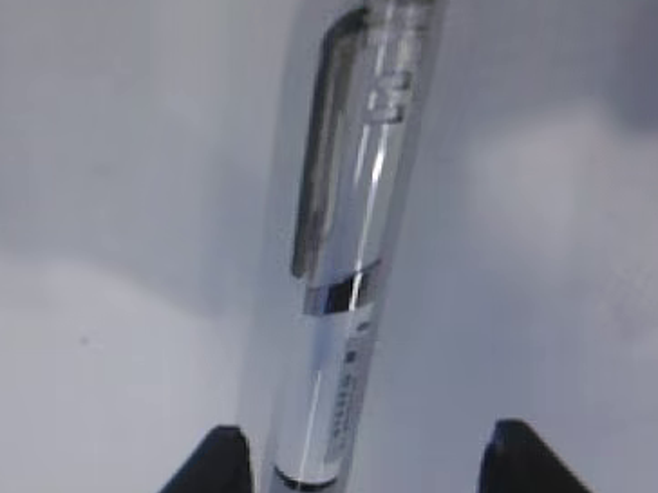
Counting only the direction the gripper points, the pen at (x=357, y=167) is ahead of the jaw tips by 1.3 inches.
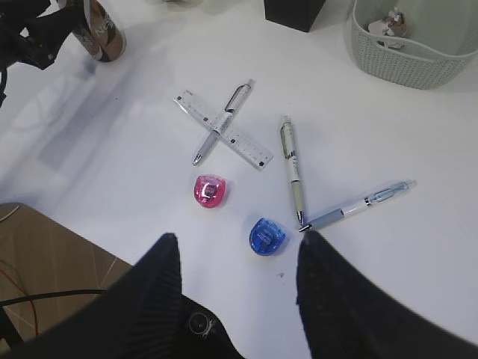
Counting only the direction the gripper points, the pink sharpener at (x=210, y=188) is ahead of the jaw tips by 12.2 inches.
